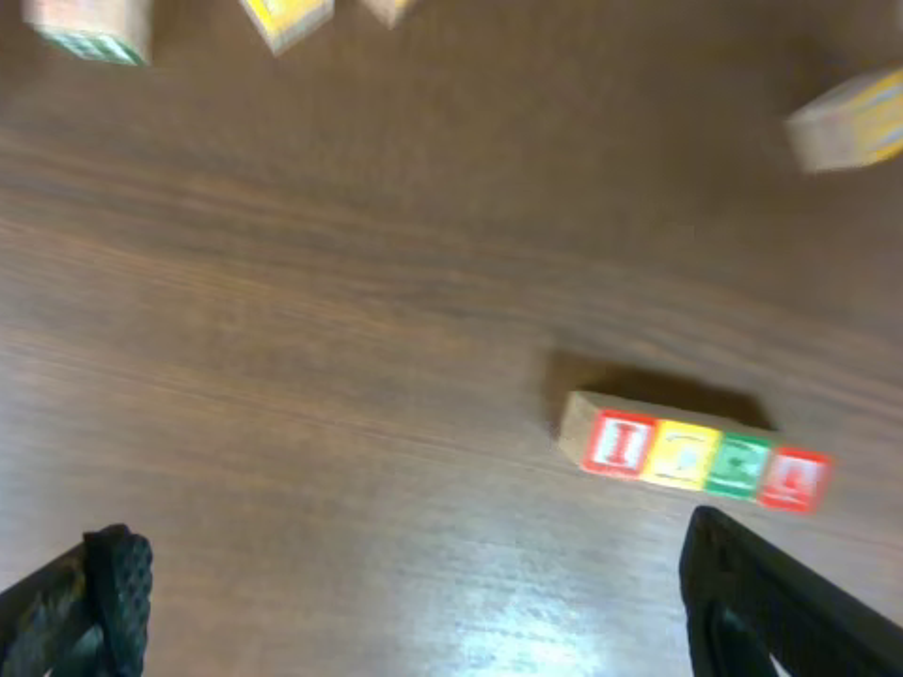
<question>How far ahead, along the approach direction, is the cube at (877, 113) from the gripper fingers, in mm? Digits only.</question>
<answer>189</answer>
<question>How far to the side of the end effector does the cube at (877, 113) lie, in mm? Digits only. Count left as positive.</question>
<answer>-195</answer>
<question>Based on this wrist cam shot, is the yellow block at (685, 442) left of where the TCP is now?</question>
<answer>Nope</answer>
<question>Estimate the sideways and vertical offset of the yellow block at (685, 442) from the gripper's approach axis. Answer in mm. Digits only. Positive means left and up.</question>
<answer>[-128, -87]</answer>
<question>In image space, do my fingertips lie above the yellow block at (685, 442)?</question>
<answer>Nope</answer>
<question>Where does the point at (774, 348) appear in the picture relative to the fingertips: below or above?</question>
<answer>Above</answer>
